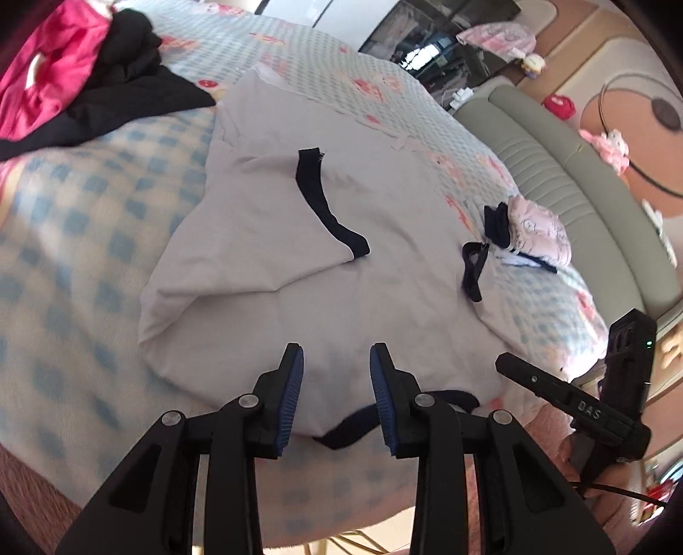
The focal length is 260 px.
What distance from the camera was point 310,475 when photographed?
11.3 cm

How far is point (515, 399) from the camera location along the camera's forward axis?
0.788 ft

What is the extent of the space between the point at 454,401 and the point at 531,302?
33.7 centimetres

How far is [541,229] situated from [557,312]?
0.181 m

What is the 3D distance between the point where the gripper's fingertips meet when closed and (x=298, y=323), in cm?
2.6

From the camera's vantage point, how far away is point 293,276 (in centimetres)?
15.4

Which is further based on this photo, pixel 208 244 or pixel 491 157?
pixel 491 157

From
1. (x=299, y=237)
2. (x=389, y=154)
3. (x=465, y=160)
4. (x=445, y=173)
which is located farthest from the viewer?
(x=465, y=160)

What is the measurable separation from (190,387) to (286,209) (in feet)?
0.420

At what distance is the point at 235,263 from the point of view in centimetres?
13.1

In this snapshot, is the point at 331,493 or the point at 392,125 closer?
the point at 331,493

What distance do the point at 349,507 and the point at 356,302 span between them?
0.139m

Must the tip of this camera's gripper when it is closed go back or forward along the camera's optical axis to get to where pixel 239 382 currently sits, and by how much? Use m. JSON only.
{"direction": "back", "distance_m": 0.021}

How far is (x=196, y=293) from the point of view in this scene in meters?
0.108

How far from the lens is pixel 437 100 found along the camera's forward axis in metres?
1.743

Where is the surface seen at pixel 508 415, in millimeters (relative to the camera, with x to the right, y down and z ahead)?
(55, 42, 62)

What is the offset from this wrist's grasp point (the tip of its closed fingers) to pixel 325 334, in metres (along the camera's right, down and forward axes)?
(-0.005, -0.006, 0.017)

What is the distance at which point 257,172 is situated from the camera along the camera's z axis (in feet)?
0.580

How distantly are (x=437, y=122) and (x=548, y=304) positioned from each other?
0.734 metres

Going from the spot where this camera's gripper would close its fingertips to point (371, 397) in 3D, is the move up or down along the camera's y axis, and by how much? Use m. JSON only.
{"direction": "down", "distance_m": 0.033}

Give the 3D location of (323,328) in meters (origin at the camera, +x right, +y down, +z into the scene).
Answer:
(-0.006, 0.026, 0.149)

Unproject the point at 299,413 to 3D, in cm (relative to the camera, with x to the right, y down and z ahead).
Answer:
(-1.8, 6.5, 11.9)

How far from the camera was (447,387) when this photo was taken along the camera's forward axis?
186 mm

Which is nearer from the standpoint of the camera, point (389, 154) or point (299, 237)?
point (299, 237)

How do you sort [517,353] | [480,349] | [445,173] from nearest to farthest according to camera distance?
[480,349] < [517,353] < [445,173]

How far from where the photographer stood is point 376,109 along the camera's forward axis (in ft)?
1.909

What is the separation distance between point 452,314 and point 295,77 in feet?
1.803
